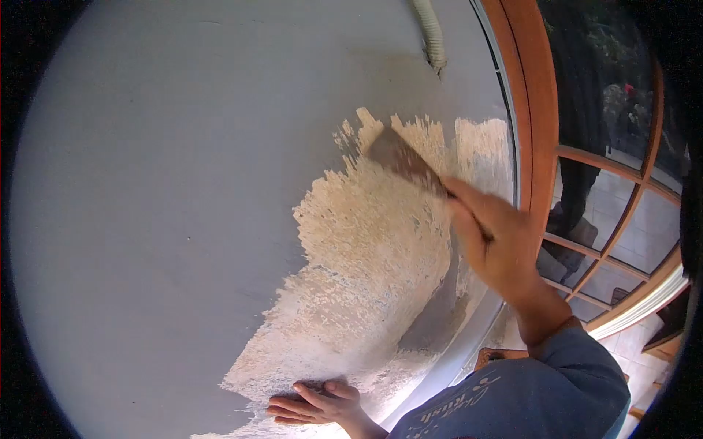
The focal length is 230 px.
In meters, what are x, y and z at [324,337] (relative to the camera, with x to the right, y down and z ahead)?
(-0.033, 0.125, 0.229)

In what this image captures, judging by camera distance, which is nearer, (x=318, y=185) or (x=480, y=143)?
(x=318, y=185)

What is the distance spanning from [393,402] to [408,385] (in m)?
0.07

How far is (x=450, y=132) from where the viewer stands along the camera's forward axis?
26.1cm

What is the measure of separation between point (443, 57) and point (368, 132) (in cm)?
13.5

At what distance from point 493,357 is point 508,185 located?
1.04 m

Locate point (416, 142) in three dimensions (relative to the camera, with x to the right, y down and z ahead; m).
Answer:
(0.067, -0.091, 0.224)

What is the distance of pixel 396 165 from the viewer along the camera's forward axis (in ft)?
0.56

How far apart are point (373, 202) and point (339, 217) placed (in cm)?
4.0

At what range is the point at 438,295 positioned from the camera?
38.1 cm

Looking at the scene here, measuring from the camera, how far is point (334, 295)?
0.22m

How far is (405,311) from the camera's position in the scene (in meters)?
0.32

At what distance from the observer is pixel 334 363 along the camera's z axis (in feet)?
0.84

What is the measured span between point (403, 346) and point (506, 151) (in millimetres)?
490

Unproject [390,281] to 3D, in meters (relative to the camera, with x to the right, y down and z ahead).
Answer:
(0.045, 0.068, 0.270)

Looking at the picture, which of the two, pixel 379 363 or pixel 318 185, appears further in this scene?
pixel 379 363

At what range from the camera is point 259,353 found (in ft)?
0.58

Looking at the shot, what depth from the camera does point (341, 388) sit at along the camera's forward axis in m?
0.27

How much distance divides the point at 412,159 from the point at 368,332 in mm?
225

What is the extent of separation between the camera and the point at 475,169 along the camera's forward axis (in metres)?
0.34
